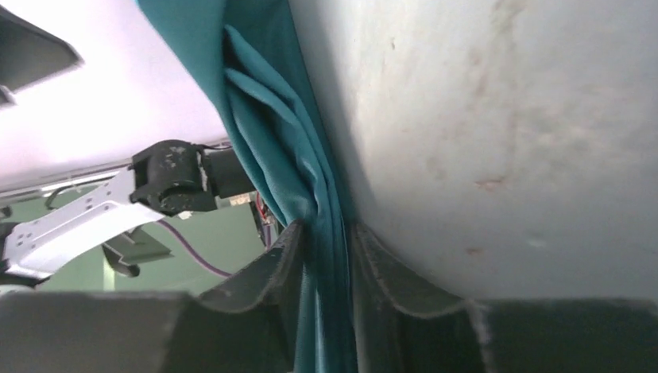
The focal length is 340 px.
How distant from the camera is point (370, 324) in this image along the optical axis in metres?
0.084

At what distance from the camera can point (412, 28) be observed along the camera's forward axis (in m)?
0.077

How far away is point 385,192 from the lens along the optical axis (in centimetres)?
11.4

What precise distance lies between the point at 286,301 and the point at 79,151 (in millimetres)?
805

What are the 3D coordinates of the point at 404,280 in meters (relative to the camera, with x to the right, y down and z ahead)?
(0.018, 0.023, 0.082)

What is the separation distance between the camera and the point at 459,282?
85mm

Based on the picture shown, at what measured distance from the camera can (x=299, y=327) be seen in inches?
4.95

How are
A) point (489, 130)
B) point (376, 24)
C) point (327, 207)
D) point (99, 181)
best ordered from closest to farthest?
point (489, 130), point (376, 24), point (327, 207), point (99, 181)

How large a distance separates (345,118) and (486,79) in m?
0.076

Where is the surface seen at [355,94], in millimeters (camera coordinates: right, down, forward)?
(9, -32, 118)

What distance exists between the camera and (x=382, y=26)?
0.089 meters

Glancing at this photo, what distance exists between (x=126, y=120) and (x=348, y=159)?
0.701 m

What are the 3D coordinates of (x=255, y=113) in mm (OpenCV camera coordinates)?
(-32, -32, 148)

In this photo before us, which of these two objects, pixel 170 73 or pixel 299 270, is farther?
pixel 170 73

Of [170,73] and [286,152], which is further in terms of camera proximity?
[170,73]

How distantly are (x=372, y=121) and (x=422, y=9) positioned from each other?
42mm

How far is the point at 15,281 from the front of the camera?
0.420m

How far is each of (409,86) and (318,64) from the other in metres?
0.073

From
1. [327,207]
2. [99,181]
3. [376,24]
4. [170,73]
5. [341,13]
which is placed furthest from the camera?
[99,181]

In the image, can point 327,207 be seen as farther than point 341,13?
Yes

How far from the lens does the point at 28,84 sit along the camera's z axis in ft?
0.741

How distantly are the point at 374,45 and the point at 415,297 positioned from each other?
0.223 feet

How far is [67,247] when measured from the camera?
422mm
